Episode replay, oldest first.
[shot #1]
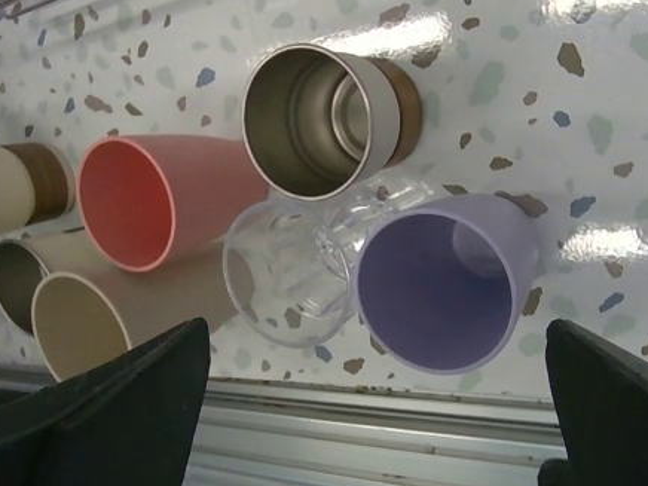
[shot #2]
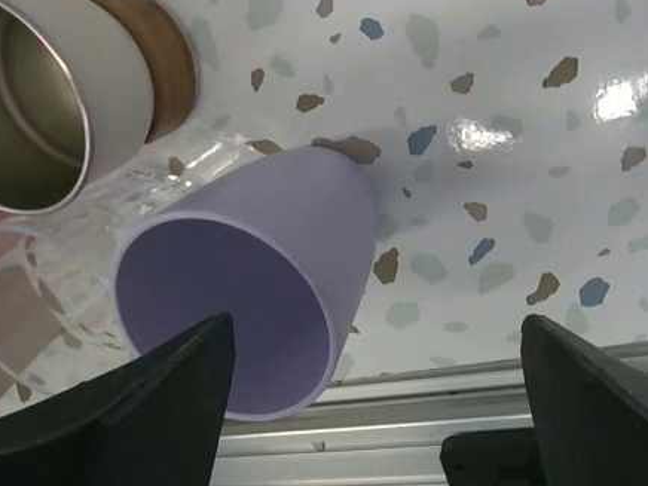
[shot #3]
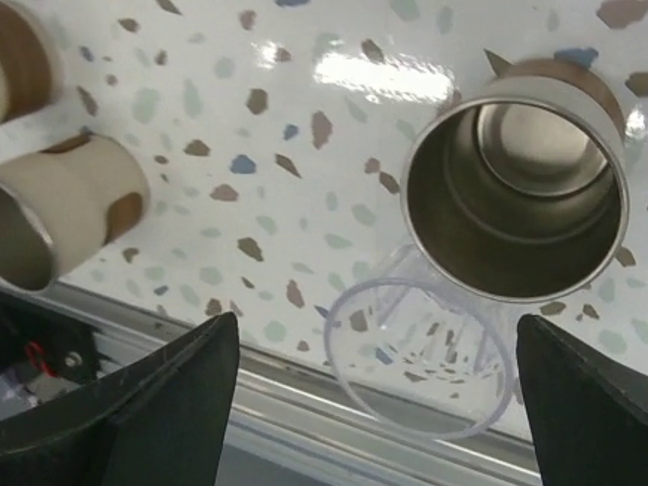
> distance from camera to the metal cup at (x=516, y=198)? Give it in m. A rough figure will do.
The camera is 0.27 m from the metal cup at (x=516, y=198).
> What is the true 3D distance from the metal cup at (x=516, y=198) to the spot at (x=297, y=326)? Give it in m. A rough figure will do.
0.18 m
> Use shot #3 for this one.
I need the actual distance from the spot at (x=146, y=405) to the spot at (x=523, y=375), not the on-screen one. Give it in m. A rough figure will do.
My estimate is 0.09 m.
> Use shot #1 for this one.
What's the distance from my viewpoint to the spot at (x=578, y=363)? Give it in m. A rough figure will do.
I'd estimate 0.12 m.
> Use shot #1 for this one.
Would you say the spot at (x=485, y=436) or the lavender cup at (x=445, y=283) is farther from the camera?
The spot at (x=485, y=436) is further away.
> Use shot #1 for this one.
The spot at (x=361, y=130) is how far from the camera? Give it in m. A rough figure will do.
The spot at (x=361, y=130) sits about 0.37 m away.
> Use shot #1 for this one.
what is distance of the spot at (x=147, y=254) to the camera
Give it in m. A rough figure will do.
Estimated at 0.36 m.
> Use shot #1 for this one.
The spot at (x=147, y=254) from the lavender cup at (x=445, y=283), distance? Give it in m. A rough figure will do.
Looks like 0.18 m.
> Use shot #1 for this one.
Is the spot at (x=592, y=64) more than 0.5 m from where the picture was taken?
No
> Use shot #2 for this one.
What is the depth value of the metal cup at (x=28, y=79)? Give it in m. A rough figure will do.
Depth: 0.26 m.
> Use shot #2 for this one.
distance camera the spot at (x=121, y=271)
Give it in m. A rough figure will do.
Depth: 0.19 m.
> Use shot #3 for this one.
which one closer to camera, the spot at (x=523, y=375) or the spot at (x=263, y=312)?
The spot at (x=523, y=375) is nearer.
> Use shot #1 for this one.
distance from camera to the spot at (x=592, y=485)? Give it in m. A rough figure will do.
Looks like 0.11 m.
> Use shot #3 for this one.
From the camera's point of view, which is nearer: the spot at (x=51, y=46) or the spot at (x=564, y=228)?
It looks like the spot at (x=564, y=228) is nearer.
